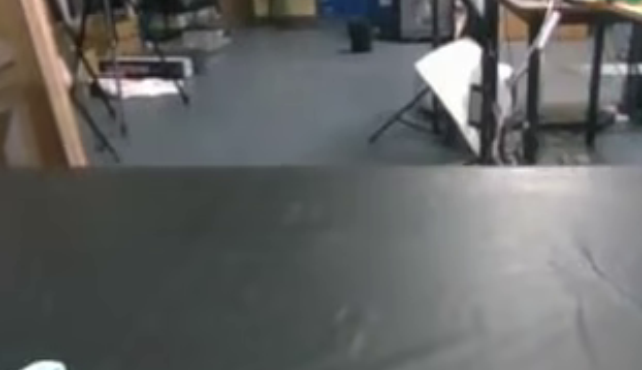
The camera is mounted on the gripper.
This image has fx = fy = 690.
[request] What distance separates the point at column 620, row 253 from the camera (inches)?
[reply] 16.8
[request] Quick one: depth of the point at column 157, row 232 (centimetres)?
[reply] 51.7
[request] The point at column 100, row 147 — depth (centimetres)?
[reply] 354.9
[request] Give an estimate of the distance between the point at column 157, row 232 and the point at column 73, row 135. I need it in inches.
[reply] 27.8
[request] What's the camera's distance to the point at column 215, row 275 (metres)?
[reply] 0.443
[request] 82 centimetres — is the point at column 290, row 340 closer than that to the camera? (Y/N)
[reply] Y
